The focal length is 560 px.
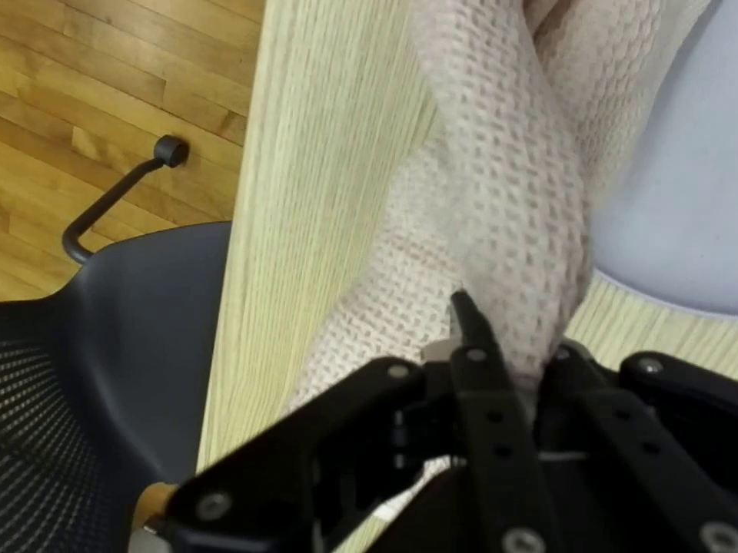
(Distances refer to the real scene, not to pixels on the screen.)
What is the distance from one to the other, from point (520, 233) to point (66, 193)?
1.378 m

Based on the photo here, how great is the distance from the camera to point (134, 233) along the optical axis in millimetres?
1300

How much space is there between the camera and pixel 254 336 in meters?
0.387

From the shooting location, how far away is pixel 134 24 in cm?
108.5

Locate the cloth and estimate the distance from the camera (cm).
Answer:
(509,177), 14.5 cm

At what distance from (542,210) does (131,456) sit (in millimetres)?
913

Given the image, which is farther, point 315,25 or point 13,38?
point 13,38

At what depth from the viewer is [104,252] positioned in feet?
2.516

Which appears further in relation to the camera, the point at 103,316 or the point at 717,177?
the point at 103,316

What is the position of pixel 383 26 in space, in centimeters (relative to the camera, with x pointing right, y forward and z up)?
(0.8, 27.9, 12.5)

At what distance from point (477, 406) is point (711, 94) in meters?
0.230

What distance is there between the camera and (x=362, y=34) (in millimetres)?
284

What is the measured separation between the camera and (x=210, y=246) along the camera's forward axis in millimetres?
732

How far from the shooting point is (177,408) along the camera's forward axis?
861mm

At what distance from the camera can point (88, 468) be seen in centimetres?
83.9

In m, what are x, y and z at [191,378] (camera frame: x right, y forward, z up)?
(-0.262, 0.838, -0.150)

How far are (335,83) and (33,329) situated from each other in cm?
61.4

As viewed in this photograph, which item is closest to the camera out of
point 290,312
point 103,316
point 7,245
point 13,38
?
point 290,312
